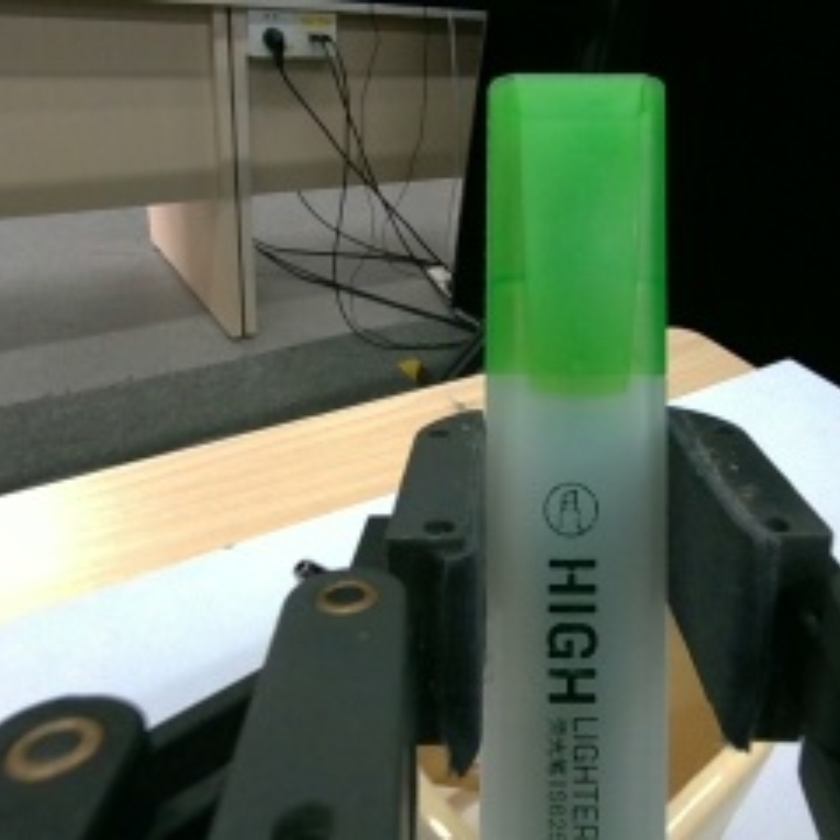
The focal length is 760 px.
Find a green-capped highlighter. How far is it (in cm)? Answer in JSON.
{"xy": [575, 246], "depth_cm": 8.5}
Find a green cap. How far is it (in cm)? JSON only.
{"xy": [575, 148], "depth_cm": 8.3}
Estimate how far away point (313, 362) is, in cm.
167.8
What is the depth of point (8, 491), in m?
1.240
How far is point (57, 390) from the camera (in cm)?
146.4
